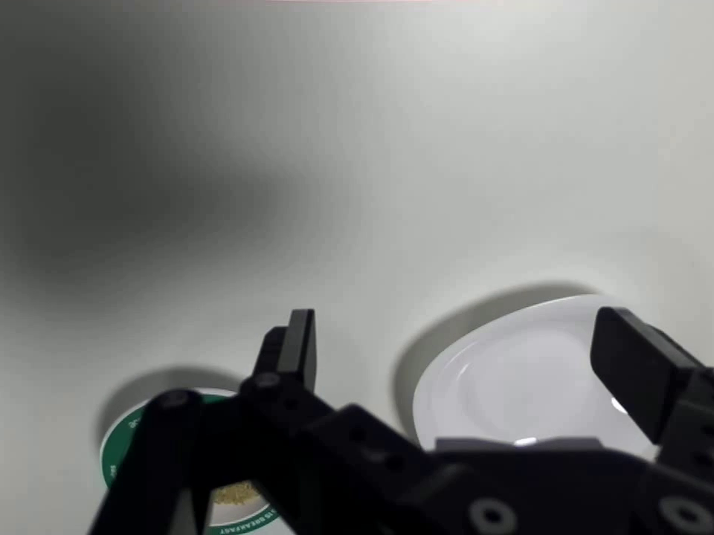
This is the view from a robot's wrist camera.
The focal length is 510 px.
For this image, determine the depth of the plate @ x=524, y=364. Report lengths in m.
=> Close to 0.443 m.
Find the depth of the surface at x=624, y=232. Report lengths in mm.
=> Its depth is about 403 mm.
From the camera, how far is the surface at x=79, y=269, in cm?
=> Approximately 37.8 cm.
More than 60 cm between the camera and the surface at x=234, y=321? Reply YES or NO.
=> NO.
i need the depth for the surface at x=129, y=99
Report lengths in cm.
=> It's about 33.1 cm away.
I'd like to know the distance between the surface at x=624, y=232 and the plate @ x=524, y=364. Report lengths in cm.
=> My estimate is 13.5 cm.
